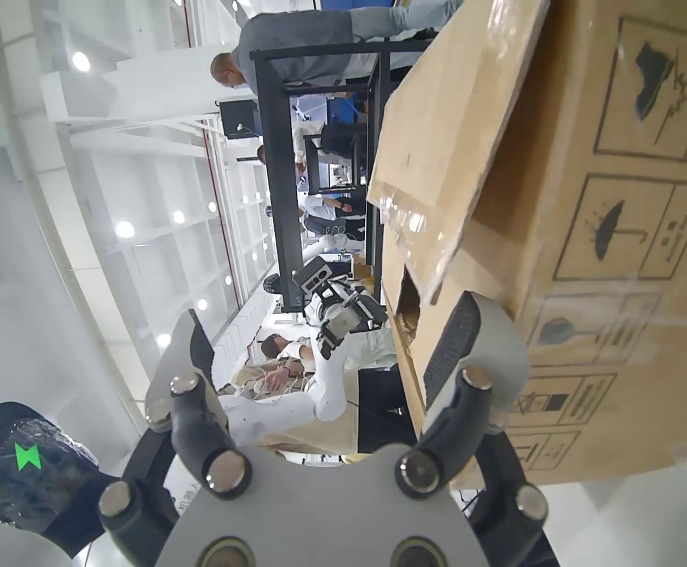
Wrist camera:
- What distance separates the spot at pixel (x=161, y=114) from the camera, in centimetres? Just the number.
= 294.2
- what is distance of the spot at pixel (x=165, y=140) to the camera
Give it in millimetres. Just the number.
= 4115
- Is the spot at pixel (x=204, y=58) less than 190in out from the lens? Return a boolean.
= True
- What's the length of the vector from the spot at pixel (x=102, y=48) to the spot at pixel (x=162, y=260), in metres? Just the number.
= 3.031
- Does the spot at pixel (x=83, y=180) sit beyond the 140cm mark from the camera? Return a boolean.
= True
